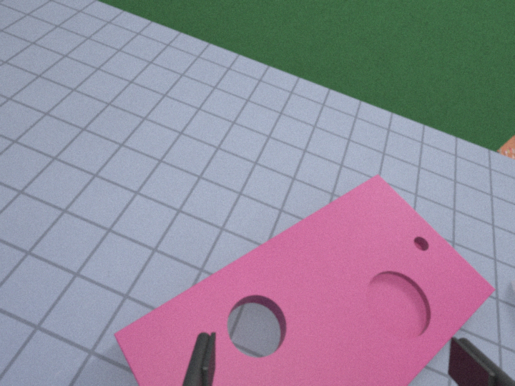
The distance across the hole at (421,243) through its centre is 0.010 m.
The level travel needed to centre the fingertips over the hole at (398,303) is 0.063 m.
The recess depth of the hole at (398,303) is 0.004 m.
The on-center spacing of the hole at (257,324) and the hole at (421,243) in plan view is 0.113 m.
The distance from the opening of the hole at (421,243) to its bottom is 0.007 m.
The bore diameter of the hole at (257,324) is 0.029 m.
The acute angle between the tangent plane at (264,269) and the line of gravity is 90 deg.
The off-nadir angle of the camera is 35 deg.
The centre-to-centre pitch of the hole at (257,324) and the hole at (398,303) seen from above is 0.078 m.
